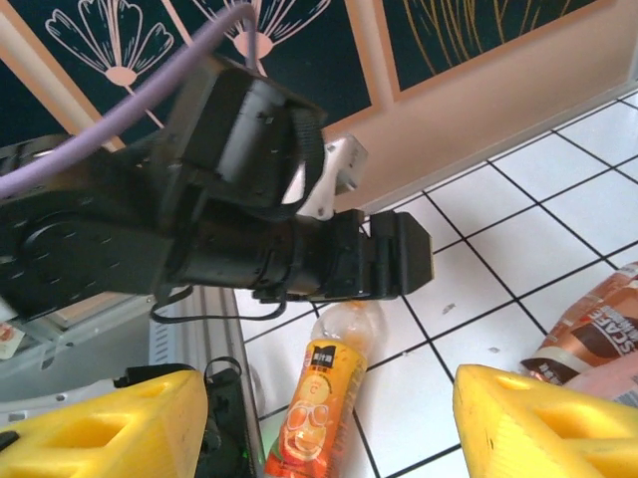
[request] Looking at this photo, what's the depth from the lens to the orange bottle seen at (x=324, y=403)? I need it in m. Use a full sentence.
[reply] The depth of the orange bottle seen at (x=324, y=403) is 0.341 m.
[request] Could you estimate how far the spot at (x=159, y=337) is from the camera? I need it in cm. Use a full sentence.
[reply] The camera sees the spot at (x=159, y=337) at a depth of 53.4 cm.
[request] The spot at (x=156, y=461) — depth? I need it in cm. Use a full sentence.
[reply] The depth of the spot at (x=156, y=461) is 6.8 cm.
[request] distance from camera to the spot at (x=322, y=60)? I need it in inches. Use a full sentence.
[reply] In camera coordinates, the spot at (x=322, y=60) has a depth of 18.8 in.
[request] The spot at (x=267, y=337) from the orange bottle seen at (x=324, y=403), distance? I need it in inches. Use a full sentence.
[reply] Measured point to point, the spot at (x=267, y=337) and the orange bottle seen at (x=324, y=403) are 6.1 in apart.
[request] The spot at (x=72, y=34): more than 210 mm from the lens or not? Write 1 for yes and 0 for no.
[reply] 1
